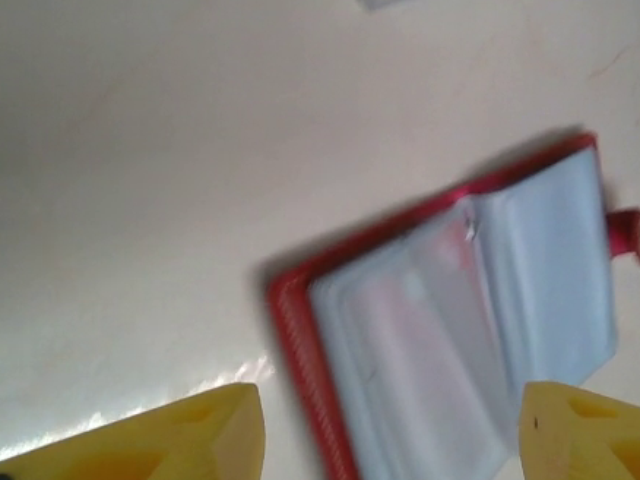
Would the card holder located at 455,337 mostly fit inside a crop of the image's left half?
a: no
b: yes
a: no
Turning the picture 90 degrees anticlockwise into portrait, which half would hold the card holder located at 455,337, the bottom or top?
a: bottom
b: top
b: top
